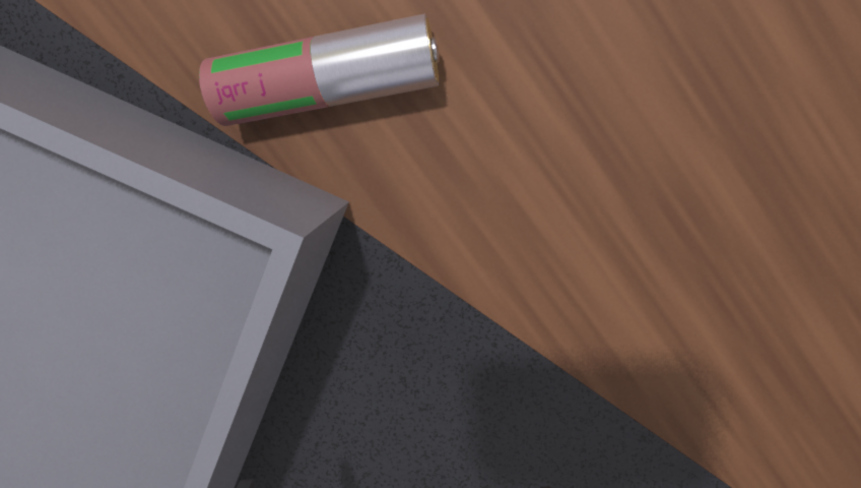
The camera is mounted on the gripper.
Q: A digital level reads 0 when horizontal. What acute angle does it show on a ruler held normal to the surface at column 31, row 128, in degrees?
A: 90
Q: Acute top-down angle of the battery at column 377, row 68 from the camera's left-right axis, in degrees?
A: 10
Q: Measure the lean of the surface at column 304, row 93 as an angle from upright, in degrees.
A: 57
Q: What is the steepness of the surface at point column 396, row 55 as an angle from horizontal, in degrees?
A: 2
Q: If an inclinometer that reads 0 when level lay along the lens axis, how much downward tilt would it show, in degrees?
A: 75
